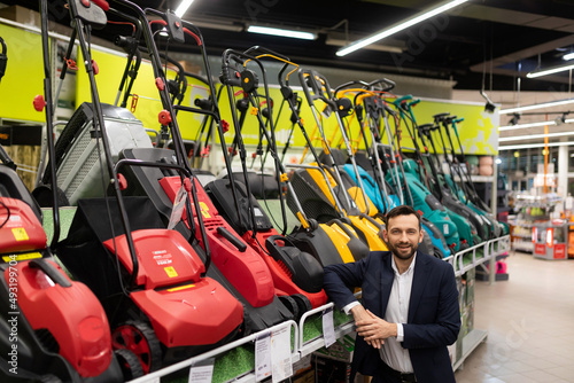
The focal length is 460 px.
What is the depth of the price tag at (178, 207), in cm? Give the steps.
Edges: (183, 185), (171, 229)
Real size ≈ 15.1 cm
Size in pixels = sqrt((183 - 171)^2 + (229 - 185)^2) = 46 px
Distance = focal length * real size / size in pixels = 460 * 15.1 / 46 = 151.0 cm
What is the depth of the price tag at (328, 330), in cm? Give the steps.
Edges: (326, 309), (330, 346)
Real size ≈ 15.5 cm
Size in pixels = sqrt((330 - 326)^2 + (346 - 309)^2) = 37 px
Distance = focal length * real size / size in pixels = 460 * 15.5 / 37 = 192.7 cm
